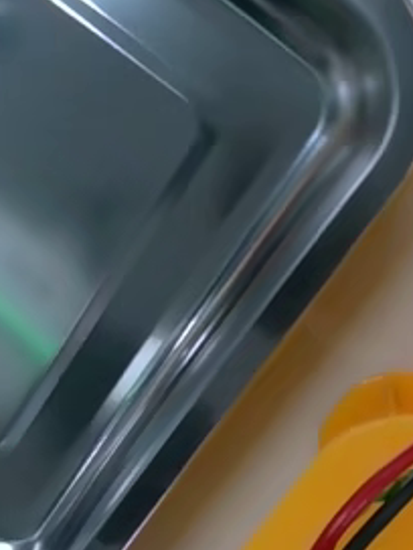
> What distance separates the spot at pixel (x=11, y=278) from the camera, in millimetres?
272
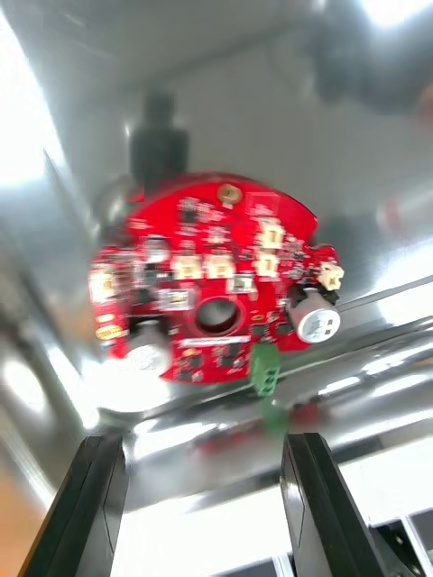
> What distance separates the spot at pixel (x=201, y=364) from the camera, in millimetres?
151
